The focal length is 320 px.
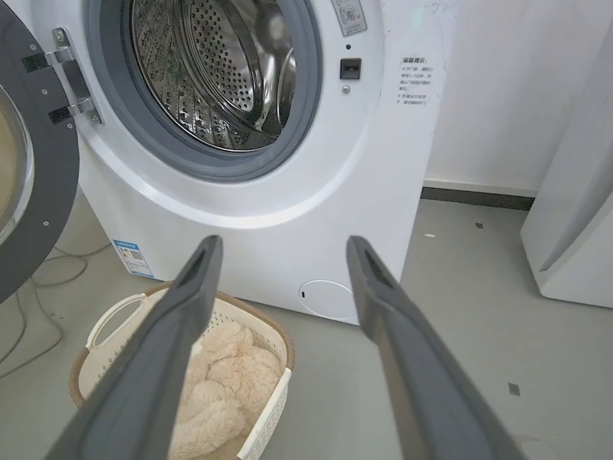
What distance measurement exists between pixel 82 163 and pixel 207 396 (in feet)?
1.521

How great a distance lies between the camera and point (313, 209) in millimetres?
465

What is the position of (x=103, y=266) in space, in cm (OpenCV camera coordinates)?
(-55.8, 9.9, 81.3)

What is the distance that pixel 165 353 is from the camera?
0.068 meters

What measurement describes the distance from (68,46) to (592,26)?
37.71 inches

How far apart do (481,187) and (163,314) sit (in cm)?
100.0

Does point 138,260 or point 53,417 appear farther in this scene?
point 138,260

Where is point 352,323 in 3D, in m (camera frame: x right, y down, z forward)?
(0.088, 0.183, 0.629)

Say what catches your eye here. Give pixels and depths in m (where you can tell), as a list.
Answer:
- grey cable [5, 359]
- white appliance [605, 223]: 0.535 m
- blue label [132, 257]: 0.689 m

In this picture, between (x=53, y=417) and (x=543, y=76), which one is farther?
(x=543, y=76)

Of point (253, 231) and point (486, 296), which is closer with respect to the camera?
point (253, 231)

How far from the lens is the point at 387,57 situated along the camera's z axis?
1.047ft

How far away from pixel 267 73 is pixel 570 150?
64.2cm

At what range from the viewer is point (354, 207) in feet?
1.459

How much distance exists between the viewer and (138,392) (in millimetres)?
59

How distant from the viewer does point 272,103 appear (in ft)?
2.581

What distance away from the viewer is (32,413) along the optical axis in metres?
0.518

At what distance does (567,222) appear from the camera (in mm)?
608
